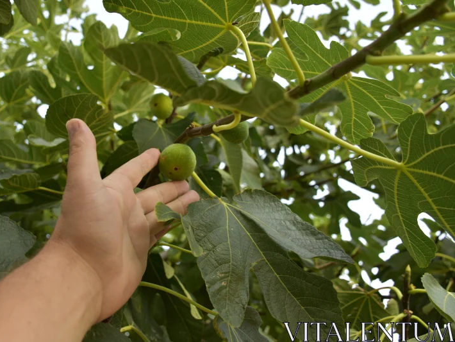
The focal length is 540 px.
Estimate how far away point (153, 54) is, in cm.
39.6
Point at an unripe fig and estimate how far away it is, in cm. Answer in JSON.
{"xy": [177, 162], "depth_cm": 60.1}
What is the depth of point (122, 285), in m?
0.53
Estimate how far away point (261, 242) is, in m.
0.57
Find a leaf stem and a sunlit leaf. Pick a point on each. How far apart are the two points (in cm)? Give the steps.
Leaf stem: pixel (349, 145), depth: about 52.9 cm
Sunlit leaf: pixel (264, 254), depth: about 56.1 cm
Difference across the image: about 13.6 cm
Depth difference = 56.1 - 52.9 = 3.2 cm
Total distance = sqrt(difference across the image^2 + depth difference^2) = sqrt(13.6^2 + 3.2^2) = 14.0 cm
